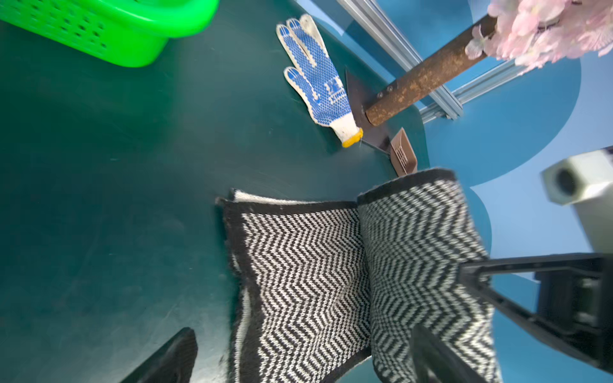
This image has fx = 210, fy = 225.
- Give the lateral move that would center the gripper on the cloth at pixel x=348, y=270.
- Should be 65 mm right.
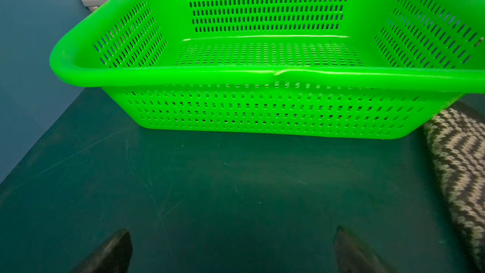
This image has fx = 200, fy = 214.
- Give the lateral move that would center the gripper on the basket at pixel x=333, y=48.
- Should be 150 mm right.
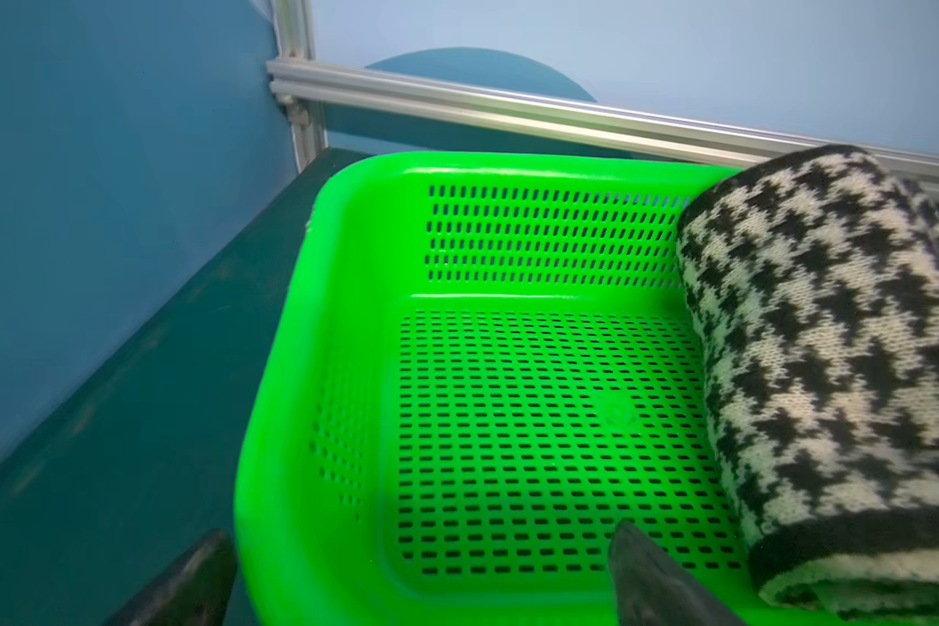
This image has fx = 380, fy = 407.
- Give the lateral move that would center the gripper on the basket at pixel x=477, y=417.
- Should be 33 mm right.
